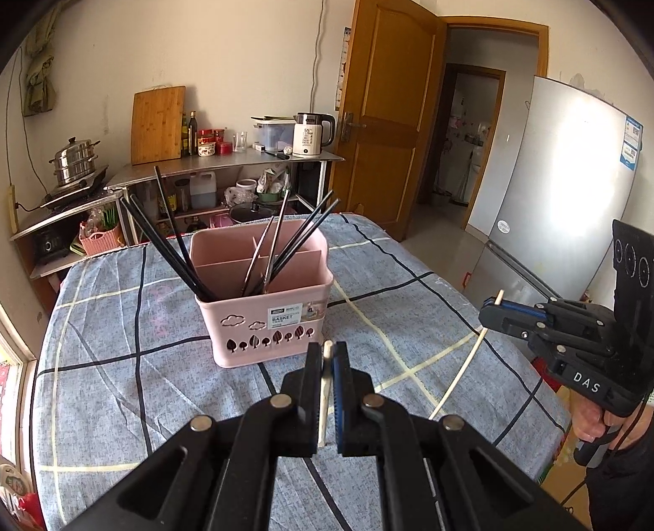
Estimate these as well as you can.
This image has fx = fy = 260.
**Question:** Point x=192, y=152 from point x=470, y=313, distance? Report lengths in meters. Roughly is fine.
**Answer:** 1.51 m

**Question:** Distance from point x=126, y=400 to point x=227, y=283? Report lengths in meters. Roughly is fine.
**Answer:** 0.20 m

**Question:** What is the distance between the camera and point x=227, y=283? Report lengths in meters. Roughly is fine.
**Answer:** 0.27 m

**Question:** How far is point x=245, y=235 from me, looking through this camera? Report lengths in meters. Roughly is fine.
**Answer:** 0.30 m

